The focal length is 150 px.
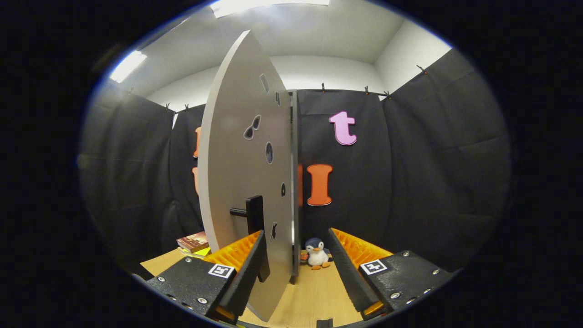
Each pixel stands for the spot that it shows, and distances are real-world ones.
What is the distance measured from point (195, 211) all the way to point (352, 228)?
3.672 ft

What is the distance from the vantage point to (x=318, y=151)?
82.8cm

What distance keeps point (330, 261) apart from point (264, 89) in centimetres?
76.5

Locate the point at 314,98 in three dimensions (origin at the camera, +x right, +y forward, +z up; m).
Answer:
(0.124, 0.876, 0.540)

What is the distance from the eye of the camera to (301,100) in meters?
0.89

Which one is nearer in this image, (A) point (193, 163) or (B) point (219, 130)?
(B) point (219, 130)

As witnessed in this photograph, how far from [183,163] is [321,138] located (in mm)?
1098

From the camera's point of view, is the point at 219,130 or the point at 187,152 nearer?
the point at 219,130

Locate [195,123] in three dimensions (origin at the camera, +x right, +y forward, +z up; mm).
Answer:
(-903, 1060, 478)

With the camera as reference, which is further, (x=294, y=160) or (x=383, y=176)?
(x=383, y=176)

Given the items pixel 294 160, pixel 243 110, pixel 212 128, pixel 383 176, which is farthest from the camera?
pixel 383 176

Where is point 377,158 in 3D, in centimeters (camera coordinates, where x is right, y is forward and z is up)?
(47.8, 78.2, 7.6)

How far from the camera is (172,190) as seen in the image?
3.031 feet

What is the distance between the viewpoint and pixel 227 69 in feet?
0.43

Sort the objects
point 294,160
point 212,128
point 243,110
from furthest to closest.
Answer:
point 294,160, point 243,110, point 212,128

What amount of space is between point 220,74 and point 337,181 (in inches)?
30.65

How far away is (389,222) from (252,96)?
984 mm

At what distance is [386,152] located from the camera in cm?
77.5

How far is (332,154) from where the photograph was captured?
81.9cm

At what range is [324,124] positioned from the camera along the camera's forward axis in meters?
0.84

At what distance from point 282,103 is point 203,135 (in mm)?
294

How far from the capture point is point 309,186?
81.7 cm

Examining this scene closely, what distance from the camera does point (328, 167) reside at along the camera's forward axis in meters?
0.81
